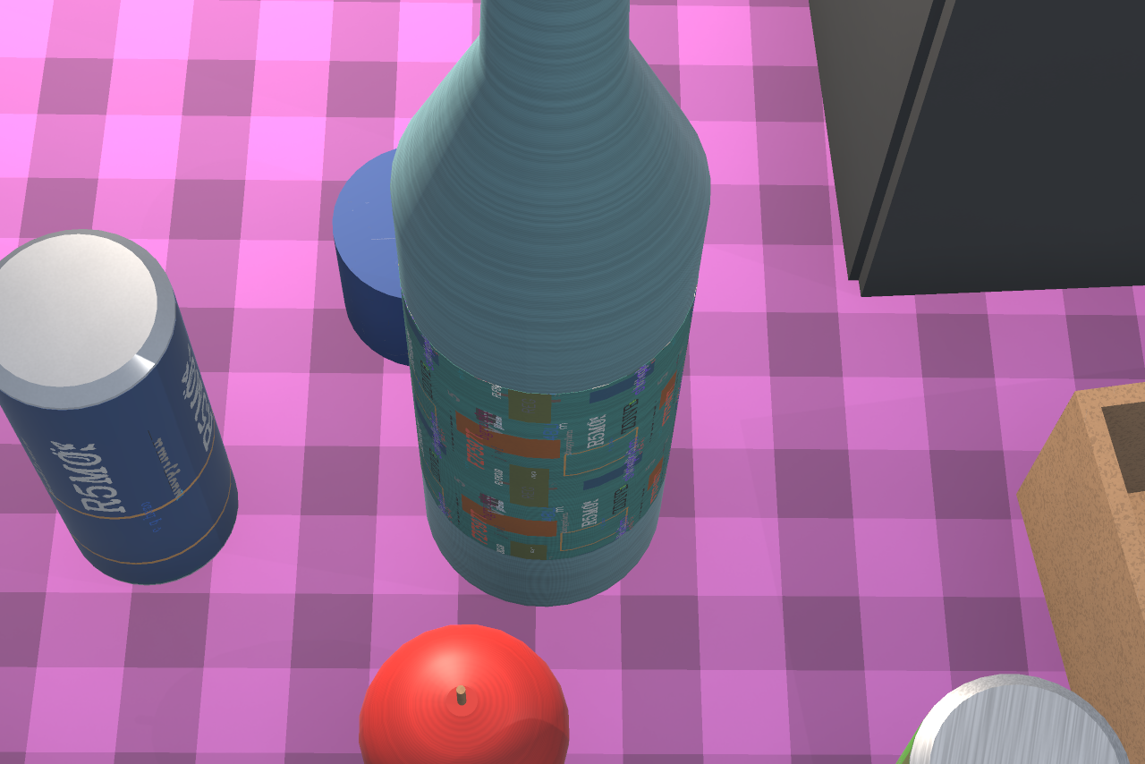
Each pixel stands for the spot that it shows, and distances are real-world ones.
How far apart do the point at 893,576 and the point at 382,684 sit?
17.1 cm

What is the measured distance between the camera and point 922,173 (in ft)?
1.94

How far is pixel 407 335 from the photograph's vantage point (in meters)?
0.51

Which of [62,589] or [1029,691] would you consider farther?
[62,589]

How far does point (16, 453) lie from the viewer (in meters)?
0.63

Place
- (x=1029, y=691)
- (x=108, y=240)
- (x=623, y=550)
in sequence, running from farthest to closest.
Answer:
1. (x=623, y=550)
2. (x=108, y=240)
3. (x=1029, y=691)

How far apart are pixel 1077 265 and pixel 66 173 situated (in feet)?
1.14

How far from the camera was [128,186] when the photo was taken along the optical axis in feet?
2.21

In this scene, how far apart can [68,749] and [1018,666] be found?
292mm

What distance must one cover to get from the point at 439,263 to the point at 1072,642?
25.9cm

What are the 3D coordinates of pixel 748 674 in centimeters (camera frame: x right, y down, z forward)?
(5.4, 9.1, 59.9)

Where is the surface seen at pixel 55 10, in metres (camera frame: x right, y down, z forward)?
(-0.189, -0.136, 0.707)

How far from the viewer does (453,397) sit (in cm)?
49.5

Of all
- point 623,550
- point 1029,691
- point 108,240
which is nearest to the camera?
point 1029,691

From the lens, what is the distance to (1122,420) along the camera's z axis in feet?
1.88

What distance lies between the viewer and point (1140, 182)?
605mm

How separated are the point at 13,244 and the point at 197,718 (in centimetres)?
18.3

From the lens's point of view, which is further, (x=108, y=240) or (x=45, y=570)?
(x=45, y=570)

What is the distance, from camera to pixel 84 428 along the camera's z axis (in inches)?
19.78

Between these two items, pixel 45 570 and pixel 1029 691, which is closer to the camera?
pixel 1029 691

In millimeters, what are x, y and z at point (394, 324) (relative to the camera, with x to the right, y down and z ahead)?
(-57, -18, 620)

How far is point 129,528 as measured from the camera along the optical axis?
0.56m

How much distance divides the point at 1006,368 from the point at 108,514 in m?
0.30
